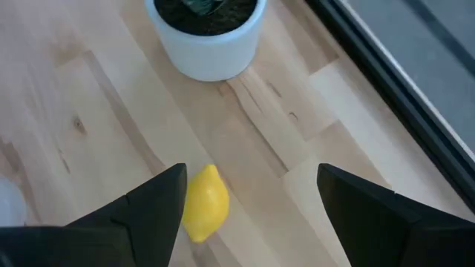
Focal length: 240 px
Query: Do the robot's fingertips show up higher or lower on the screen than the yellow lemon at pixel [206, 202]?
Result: higher
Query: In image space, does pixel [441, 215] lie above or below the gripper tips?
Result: below
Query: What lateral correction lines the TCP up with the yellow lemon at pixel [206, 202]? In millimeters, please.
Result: 34 mm left
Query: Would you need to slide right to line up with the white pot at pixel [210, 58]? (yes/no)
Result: no
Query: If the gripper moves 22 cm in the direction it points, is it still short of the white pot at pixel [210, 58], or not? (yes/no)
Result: no
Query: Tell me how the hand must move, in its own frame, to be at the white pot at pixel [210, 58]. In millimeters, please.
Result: 33 mm left, 43 mm up, 117 mm forward
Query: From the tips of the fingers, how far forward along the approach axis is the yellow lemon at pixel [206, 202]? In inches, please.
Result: 2.6 in
